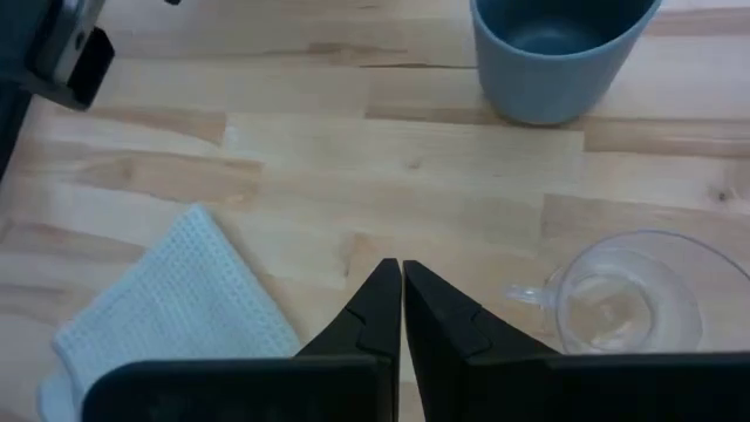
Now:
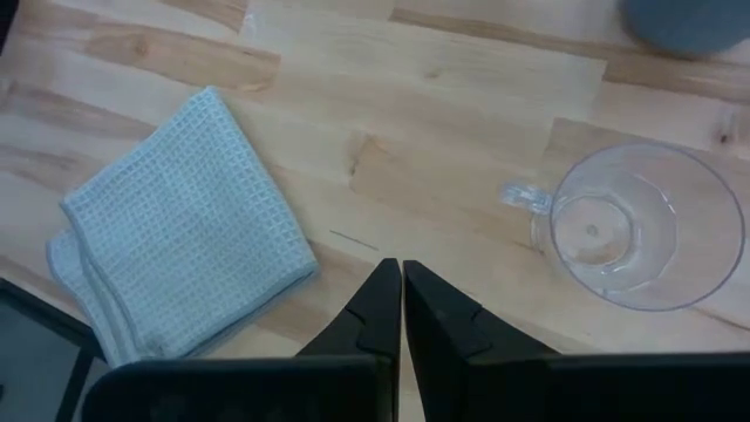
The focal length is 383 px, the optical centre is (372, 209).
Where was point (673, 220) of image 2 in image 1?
[692, 288]
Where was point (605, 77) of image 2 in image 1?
[586, 148]
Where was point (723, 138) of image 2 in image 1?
[721, 196]
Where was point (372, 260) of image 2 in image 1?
hidden
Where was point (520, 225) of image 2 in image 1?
[530, 312]
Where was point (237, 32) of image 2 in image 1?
[218, 145]
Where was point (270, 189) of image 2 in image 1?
[264, 304]
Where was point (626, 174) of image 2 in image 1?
[630, 243]
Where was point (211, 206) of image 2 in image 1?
[206, 328]
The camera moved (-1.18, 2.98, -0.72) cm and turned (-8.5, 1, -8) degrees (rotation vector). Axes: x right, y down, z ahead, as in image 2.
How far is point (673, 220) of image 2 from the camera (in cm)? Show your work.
In image 1: (692, 288)
Lens distortion: small
Corrected for the turn = (692, 288) rotated by (8.5, -1, 8) degrees = (663, 271)
Disparity in y = 271 − 220 = 51 px
Pixels from centre = 271 − 209 = 62 px
Depth = (focal length × move down − pixels from centre × move ahead) ÷ disparity = (383 × 2.98 − 62 × (-0.72)) ÷ 51 = (1141.34 − (-44.64)) ÷ 51 = 1185.98 ÷ 51 = 23.3 cm
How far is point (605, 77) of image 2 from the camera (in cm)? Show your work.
In image 1: (586, 148)
Lens distortion: small
Corrected for the turn = (586, 148) rotated by (8.5, -1, 8) degrees = (594, 120)
Disparity in y = 120 − 77 = 43 px
Pixels from centre = 120 − 209 = -89 px
Depth = (focal length × move down − pixels from centre × move ahead) ÷ disparity = (383 × 2.98 − (-89) × (-0.72)) ÷ 43 = (1141.34 − 64.08) ÷ 43 = 1077.26 ÷ 43 = 25.1 cm
